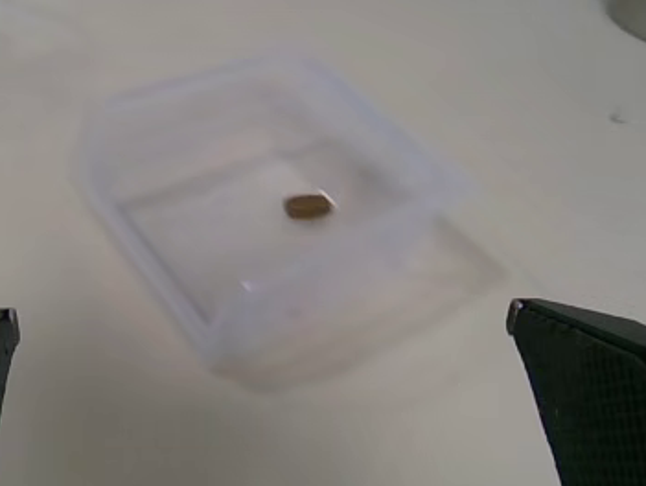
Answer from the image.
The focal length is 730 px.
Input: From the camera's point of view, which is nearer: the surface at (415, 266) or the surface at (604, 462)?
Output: The surface at (604, 462)
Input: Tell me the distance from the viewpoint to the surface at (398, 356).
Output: 277mm
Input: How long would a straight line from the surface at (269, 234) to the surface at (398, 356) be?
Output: 74mm
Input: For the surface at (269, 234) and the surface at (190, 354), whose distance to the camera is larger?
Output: The surface at (269, 234)
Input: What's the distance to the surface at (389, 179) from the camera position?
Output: 347mm
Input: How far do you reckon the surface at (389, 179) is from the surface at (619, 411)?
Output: 268mm
